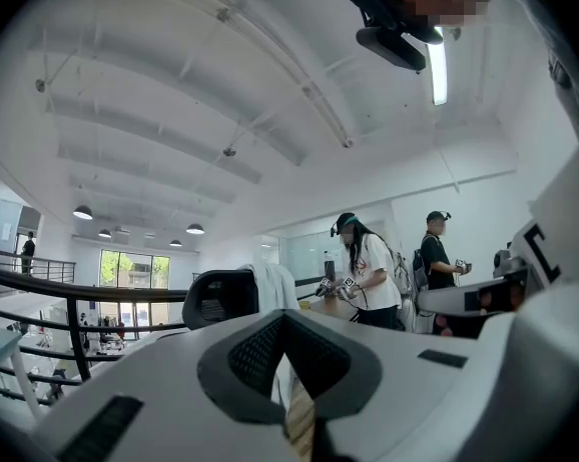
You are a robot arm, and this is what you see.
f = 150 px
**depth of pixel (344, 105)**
around 2.06 m

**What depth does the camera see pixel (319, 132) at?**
around 2.85 m

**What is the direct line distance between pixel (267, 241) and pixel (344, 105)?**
around 5.10 m

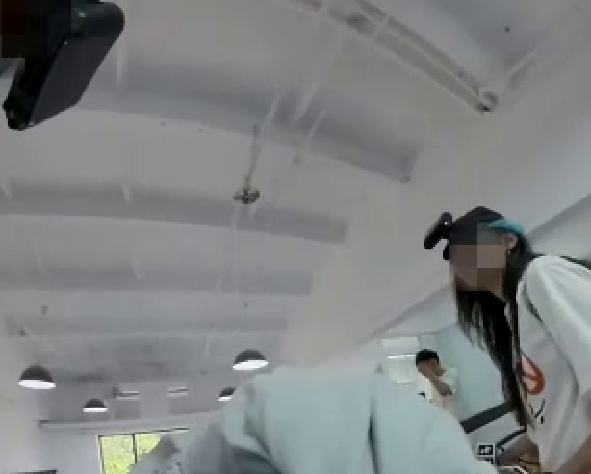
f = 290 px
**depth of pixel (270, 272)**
around 5.27 m

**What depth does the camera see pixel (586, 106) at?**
around 1.54 m

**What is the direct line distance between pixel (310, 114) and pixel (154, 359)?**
around 6.54 m

